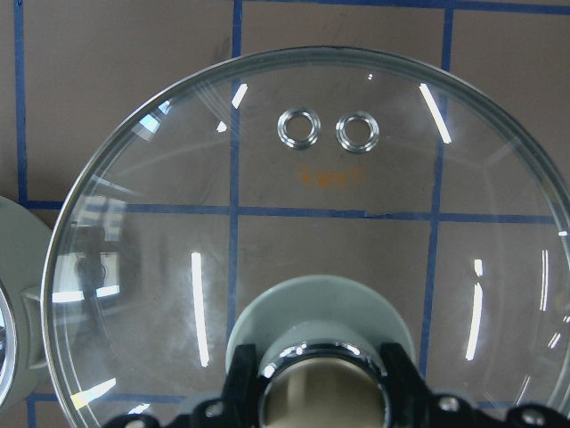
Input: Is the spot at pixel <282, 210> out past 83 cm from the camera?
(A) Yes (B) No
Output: (B)
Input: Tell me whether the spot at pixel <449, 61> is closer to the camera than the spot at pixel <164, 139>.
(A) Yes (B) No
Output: (B)
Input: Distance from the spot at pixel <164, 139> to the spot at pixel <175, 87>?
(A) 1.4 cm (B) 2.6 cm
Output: (B)
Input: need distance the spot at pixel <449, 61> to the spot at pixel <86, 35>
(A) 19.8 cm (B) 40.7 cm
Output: (B)
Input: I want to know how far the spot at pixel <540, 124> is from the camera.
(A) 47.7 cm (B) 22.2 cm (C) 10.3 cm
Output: (A)
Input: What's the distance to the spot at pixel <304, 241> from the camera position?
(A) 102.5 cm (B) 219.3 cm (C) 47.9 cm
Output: (C)
